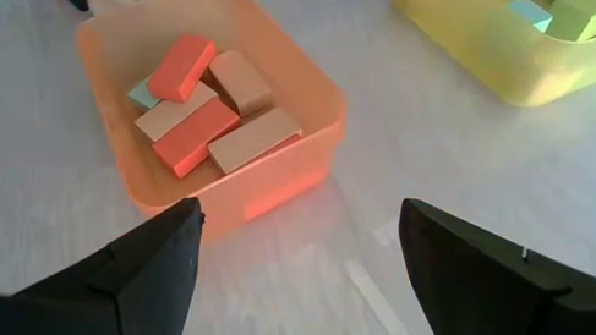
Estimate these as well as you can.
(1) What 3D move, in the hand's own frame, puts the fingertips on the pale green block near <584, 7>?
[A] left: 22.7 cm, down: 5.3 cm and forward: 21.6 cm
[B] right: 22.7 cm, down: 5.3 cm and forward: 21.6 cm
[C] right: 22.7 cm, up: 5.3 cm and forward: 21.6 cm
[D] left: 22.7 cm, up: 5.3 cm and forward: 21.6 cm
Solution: C
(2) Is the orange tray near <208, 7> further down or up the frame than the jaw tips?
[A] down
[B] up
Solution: B
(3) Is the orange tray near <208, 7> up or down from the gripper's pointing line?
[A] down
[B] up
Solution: B
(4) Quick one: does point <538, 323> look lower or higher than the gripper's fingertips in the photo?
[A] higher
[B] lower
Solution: B
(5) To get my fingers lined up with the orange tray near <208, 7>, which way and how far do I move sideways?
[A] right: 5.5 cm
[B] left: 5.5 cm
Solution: B
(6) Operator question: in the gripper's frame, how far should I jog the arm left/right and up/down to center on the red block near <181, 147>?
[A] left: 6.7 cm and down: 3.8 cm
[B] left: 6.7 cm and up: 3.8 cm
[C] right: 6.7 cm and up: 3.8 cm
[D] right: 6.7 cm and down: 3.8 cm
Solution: A
